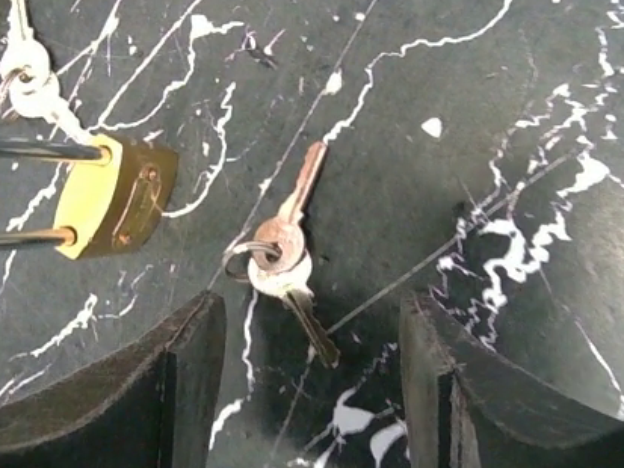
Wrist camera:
> Can you tell how far point x=561, y=284 is from the camera?
About 14.6 cm.
> Which would the camera see as farther away: point x=336, y=86 or point x=160, y=403?
Point x=336, y=86.
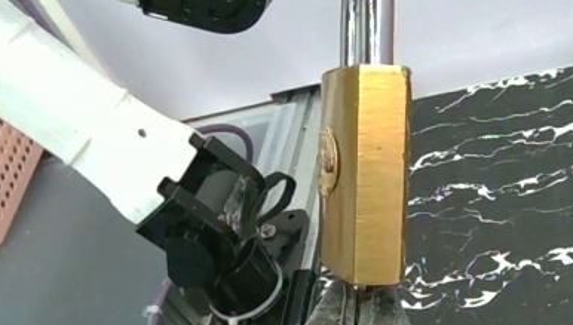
> Can you tell how far point x=149, y=269 is from the camera?
About 65.1 cm.
> Which would the camera see as farther away: point x=34, y=202 or point x=211, y=192?
Point x=34, y=202.
